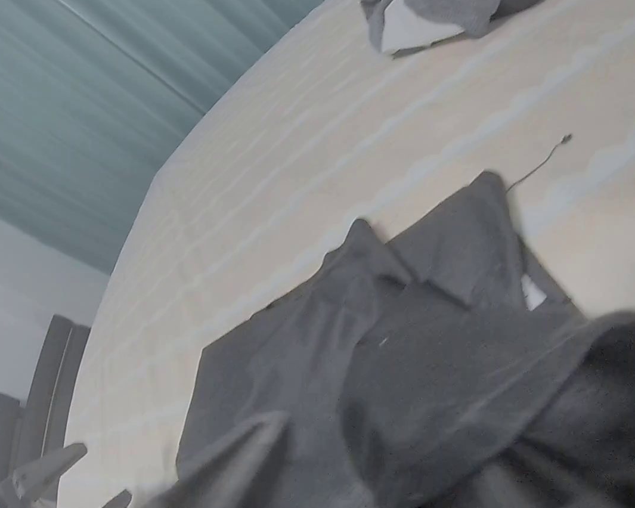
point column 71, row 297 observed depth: 1995 millimetres.
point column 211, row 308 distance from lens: 320 millimetres.
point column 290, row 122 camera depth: 422 millimetres.
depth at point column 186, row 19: 1152 millimetres.
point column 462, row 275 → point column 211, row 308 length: 262 millimetres.
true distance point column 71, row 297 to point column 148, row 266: 2060 millimetres.
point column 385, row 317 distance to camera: 149 millimetres.
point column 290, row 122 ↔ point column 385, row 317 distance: 357 millimetres.
